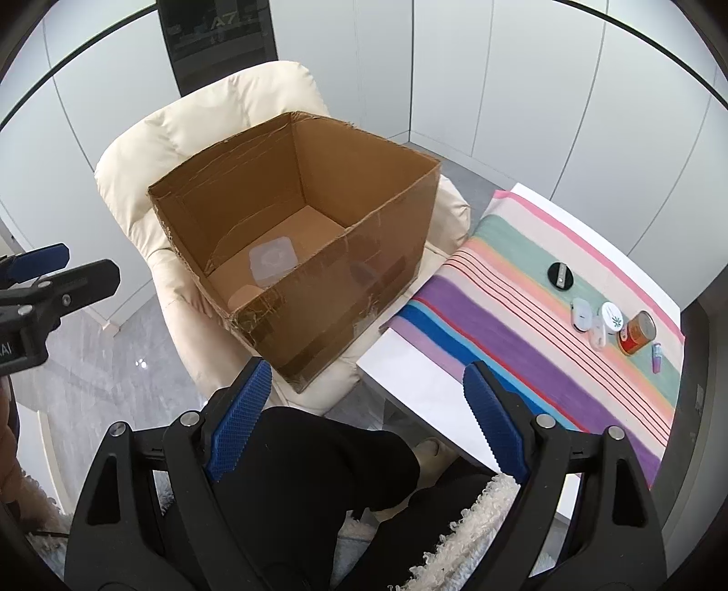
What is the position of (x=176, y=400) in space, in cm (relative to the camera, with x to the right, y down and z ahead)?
(-63.2, 37.9, 72.8)

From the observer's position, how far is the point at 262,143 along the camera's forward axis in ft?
1.34

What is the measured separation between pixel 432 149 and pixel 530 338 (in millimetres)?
1401

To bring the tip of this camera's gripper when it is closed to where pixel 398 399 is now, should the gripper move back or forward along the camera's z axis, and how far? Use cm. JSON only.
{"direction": "forward", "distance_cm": 18.8}

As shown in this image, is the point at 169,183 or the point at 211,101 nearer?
the point at 169,183

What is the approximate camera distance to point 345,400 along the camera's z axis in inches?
29.65

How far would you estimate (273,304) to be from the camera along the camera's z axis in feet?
0.68

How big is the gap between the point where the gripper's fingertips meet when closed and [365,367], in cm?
22.2

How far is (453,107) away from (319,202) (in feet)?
3.60

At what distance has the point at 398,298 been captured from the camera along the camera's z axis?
0.44 m

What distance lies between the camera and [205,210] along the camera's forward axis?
40.2cm

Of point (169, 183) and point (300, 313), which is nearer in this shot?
point (300, 313)

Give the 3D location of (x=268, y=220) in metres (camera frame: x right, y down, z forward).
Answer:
(-0.192, -0.131, 0.520)

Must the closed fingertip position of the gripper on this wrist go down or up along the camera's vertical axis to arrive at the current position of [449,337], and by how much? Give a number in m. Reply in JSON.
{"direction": "down", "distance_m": 0.030}

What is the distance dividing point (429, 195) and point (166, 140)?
1.622 ft

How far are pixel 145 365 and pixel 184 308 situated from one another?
811mm

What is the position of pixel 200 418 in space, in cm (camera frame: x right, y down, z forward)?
(-5.0, 4.0, 6.8)

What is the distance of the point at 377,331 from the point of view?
1.373 feet

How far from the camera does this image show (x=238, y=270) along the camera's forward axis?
473mm

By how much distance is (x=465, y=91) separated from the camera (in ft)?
3.39

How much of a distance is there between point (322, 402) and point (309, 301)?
0.657 ft

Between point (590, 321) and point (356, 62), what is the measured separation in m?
1.26

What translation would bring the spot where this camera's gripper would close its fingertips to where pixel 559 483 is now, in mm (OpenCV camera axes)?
(47, 12, -86)

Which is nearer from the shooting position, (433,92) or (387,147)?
(387,147)

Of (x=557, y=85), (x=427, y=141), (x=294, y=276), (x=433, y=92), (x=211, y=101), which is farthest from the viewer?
(x=427, y=141)

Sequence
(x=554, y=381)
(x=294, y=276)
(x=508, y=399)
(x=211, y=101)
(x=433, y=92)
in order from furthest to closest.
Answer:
(x=433, y=92), (x=211, y=101), (x=554, y=381), (x=294, y=276), (x=508, y=399)

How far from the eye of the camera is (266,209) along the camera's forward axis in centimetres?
50.4
